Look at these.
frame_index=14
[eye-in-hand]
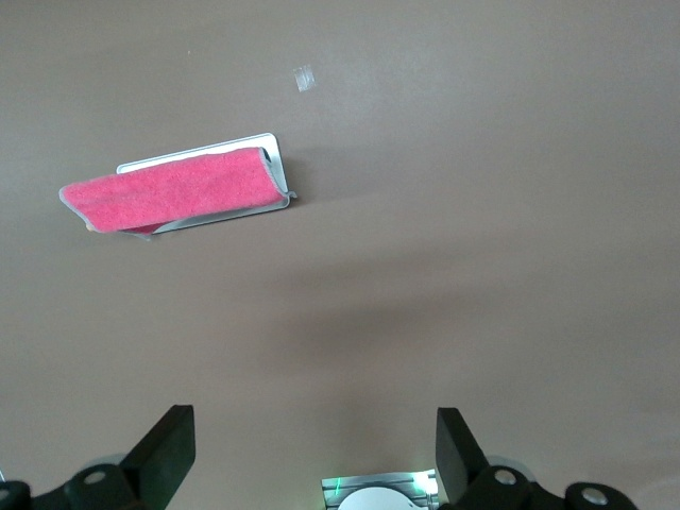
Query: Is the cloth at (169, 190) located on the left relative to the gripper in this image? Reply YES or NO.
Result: YES.
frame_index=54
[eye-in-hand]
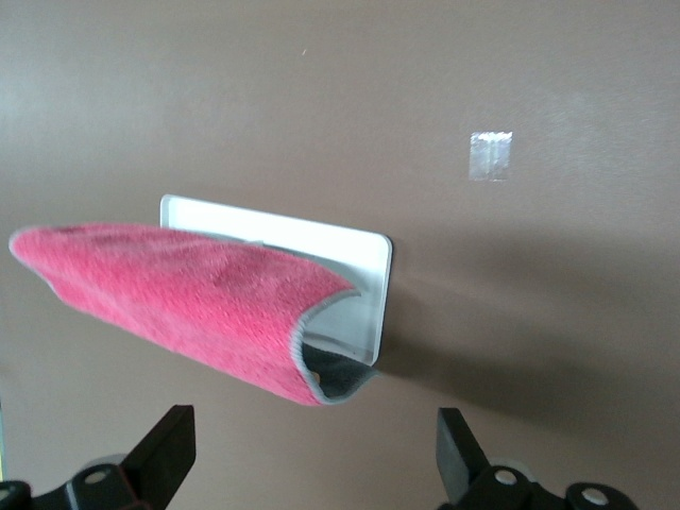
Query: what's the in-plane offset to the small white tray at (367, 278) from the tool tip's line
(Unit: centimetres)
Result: Right: 3 centimetres and up: 4 centimetres.
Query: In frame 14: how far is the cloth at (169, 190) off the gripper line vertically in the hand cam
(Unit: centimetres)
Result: Up: 11 centimetres.
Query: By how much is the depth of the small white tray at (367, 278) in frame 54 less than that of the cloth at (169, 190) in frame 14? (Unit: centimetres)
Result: 17 centimetres.
